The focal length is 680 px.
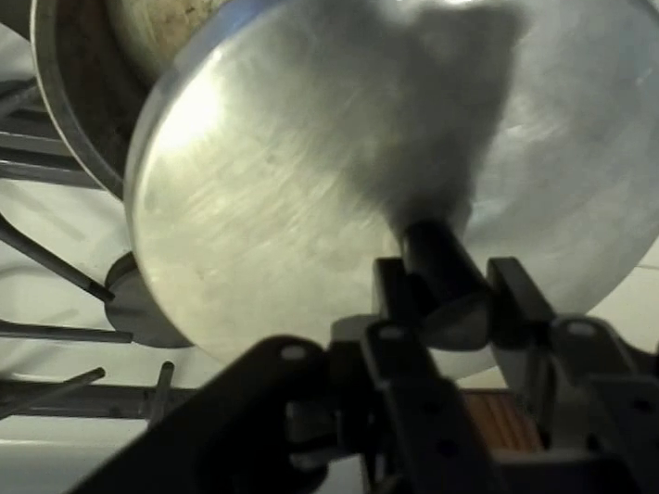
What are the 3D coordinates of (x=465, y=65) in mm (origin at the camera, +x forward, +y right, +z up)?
(155, 31, 42)

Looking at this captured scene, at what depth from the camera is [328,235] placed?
0.182 metres

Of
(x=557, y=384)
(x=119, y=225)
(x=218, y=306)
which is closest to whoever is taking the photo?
(x=557, y=384)

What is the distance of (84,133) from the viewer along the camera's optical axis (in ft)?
0.741

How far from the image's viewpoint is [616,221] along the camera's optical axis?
0.194 metres

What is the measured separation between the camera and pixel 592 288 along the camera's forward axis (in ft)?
0.694

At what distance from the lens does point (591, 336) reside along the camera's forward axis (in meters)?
0.126

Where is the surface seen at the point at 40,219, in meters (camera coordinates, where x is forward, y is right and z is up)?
(0.391, -0.167, 0.016)

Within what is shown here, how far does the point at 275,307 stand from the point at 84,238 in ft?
0.828

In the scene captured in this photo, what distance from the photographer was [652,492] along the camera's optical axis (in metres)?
0.080

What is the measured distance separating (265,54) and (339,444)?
0.084m

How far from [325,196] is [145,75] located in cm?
13.0

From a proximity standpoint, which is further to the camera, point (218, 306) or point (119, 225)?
point (119, 225)

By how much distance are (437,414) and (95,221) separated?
13.52 inches

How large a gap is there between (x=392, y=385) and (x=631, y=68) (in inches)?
4.26

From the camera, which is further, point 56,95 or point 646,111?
point 56,95

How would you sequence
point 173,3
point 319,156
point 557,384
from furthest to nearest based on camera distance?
point 173,3, point 319,156, point 557,384

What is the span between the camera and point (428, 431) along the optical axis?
0.093 meters

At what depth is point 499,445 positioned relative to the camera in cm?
49.9

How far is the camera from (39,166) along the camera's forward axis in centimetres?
32.5

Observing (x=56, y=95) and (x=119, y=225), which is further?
(x=119, y=225)

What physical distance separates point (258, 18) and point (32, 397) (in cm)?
39.7

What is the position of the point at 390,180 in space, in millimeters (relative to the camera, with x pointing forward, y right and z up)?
(173, 16, 17)
